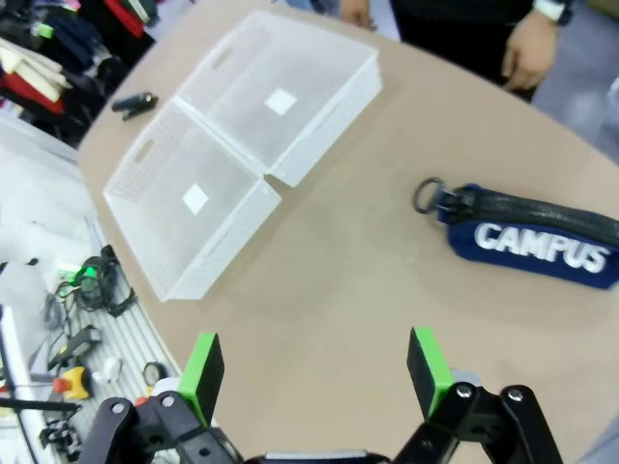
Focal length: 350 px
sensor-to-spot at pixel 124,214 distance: 55cm.
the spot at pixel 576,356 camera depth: 28cm.
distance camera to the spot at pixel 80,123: 221cm.
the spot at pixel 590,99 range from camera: 109cm.
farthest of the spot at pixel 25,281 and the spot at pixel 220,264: The spot at pixel 25,281.
